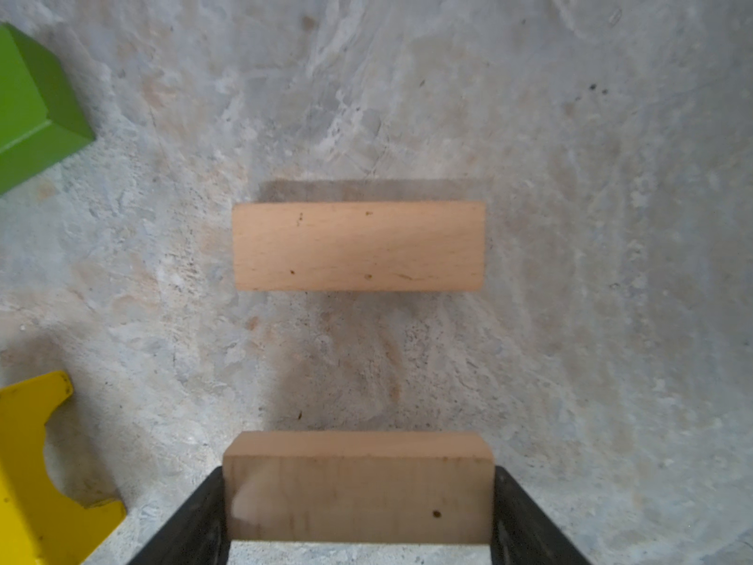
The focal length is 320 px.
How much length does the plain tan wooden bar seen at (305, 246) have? 75 mm
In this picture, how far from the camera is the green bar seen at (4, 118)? 95 mm
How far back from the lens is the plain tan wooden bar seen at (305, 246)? 95 mm
